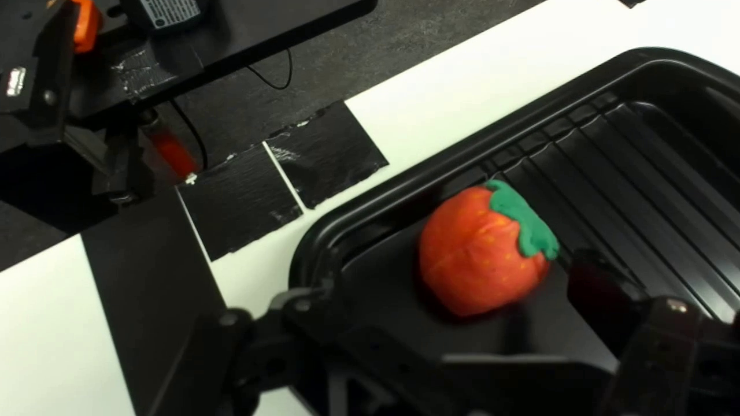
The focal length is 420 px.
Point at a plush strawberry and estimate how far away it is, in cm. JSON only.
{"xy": [483, 254], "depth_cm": 15.9}
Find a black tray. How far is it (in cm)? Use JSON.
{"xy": [625, 156], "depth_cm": 22.2}
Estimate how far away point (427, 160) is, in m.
0.195
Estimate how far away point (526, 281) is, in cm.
16.2
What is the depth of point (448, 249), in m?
0.168
